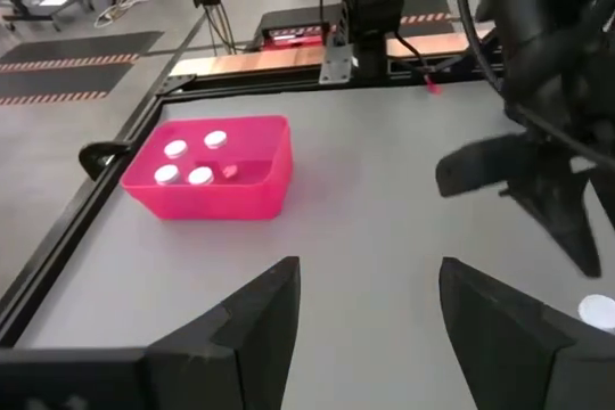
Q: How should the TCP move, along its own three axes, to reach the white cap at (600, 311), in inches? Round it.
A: 7 inches right, 4 inches down, 5 inches forward
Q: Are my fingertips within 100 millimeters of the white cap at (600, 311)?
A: No
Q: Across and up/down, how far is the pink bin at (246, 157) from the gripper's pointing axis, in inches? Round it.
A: 5 inches left, 2 inches down
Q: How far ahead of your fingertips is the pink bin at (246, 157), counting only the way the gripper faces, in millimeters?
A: 410 millimeters
